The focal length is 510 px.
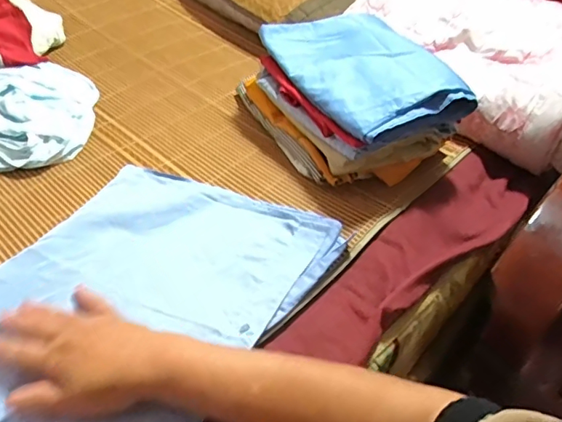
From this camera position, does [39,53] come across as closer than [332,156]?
No

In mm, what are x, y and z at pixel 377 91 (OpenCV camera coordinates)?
(123, -152, 644)

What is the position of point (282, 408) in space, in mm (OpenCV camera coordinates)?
(1, 145, 382)

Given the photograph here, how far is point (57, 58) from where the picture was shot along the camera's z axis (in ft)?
2.92

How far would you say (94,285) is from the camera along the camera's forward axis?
54.2 centimetres

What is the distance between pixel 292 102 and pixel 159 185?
0.692 ft

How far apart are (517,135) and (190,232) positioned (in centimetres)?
45.5

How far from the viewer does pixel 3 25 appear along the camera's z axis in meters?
0.82

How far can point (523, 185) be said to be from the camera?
0.73 m

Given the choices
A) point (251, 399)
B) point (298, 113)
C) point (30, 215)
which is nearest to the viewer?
point (251, 399)

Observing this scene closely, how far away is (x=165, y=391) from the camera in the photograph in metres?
0.41

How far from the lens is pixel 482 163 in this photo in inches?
28.65

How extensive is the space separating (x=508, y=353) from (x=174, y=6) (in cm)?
90.2

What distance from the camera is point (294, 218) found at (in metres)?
0.63

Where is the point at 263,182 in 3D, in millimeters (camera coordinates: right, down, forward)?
(-24, -39, 696)

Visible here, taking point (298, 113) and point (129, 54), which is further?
point (129, 54)

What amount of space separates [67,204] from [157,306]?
20.1cm

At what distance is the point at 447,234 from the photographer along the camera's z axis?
2.094ft

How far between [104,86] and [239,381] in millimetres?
613

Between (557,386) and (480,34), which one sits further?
(480,34)

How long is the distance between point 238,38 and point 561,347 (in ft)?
2.50

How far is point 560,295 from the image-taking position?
0.49 metres

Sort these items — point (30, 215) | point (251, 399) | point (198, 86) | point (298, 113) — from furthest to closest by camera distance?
point (198, 86) → point (298, 113) → point (30, 215) → point (251, 399)
